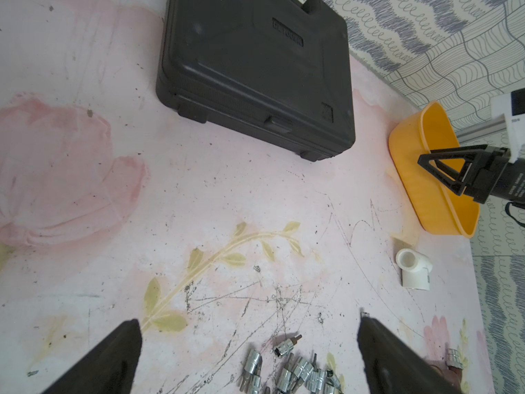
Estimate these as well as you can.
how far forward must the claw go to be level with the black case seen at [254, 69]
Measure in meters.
About 0.179 m.
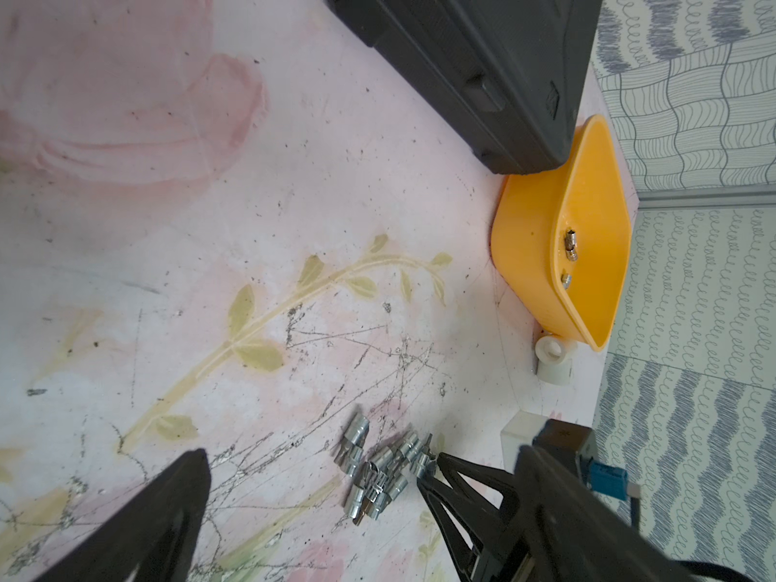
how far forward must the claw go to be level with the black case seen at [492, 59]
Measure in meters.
About 0.155 m.
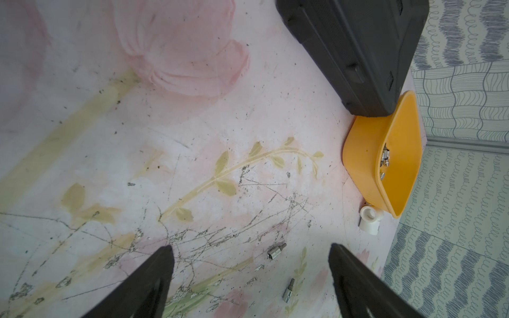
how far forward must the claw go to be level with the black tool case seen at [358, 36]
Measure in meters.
About 0.151 m.
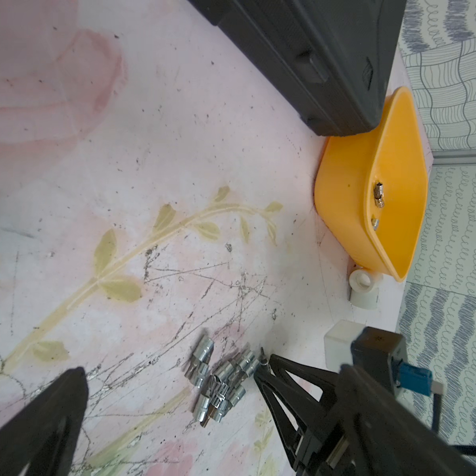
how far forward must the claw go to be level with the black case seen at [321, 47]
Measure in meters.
About 0.154 m.
